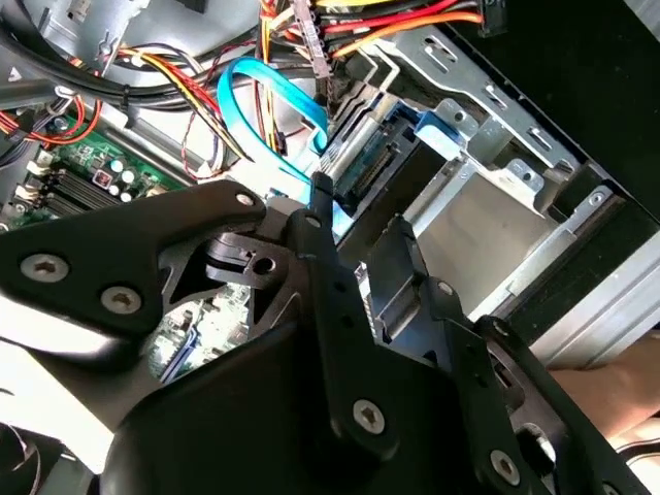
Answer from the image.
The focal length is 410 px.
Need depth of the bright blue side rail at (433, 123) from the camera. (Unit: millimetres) About 138mm.
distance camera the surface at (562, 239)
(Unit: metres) 0.151m or so.
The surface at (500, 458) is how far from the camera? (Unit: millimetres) 70mm, roughly.
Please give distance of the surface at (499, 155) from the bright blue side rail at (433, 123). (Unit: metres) I get 0.032m.
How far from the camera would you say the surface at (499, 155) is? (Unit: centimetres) Estimated at 15.1cm.
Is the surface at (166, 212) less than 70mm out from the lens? No.
